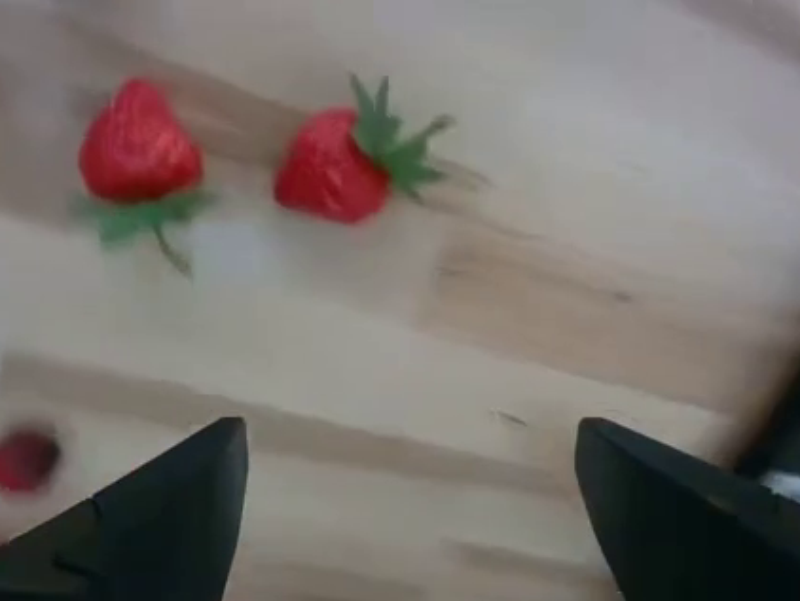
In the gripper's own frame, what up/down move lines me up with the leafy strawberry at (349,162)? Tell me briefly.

Go 4.2 cm up.

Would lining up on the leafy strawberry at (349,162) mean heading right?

Nope

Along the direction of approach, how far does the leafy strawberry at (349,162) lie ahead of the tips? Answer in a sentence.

Along where the gripper points, the separation between its tips and the leafy strawberry at (349,162) is 7.3 cm.

